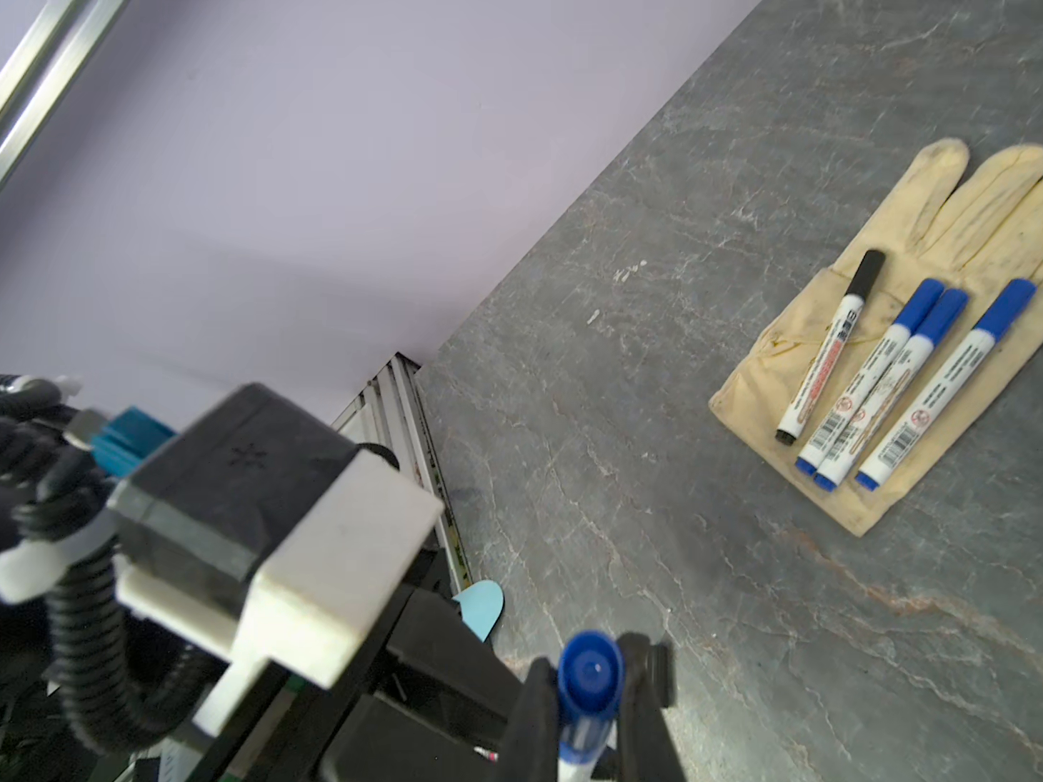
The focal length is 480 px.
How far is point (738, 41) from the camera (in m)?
0.52
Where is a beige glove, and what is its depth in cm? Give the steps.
Location: (1019, 224)
Opposite edges: (846, 248), (1004, 386)
Span in the image = sqrt((1004 - 846)**2 + (386 - 248)**2) = 210 px
Actual span ~ 13.2 cm
Distance from the camera = focal length * actual span / span in the image = 480 * 13.2 / 210 = 30.2 cm
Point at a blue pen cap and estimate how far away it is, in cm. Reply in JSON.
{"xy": [1019, 290], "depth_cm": 26.8}
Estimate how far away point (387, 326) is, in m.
0.64
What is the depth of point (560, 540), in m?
0.40
